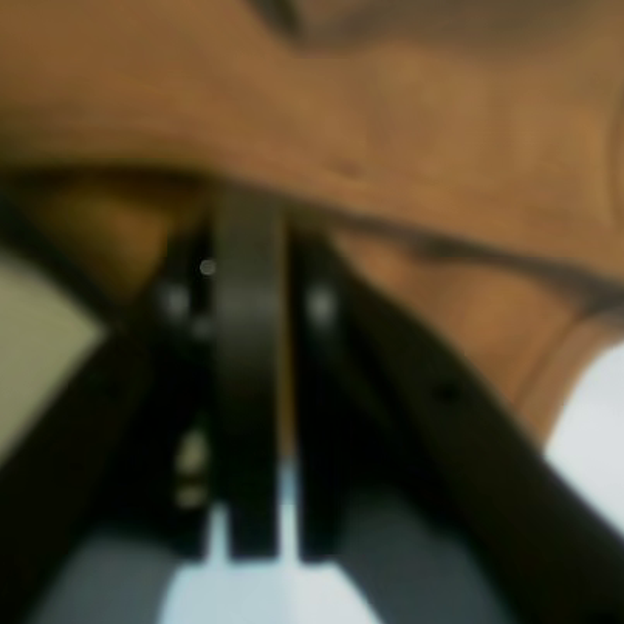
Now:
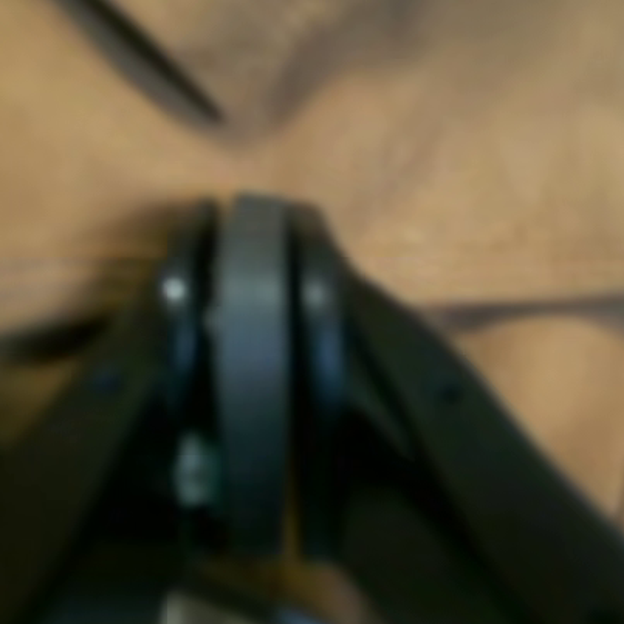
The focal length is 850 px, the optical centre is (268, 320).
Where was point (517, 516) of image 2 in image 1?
on the gripper
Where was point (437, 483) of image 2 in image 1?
on the gripper
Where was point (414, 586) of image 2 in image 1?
on the gripper
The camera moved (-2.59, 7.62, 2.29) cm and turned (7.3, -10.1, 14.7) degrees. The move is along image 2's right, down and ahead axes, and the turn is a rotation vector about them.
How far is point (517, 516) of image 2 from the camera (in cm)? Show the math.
In image 1: it moves with the camera, so can't triangulate
Estimated depth: about 6.6 cm
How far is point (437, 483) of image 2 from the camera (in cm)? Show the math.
In image 1: it moves with the camera, so can't triangulate
Estimated depth: about 7.2 cm
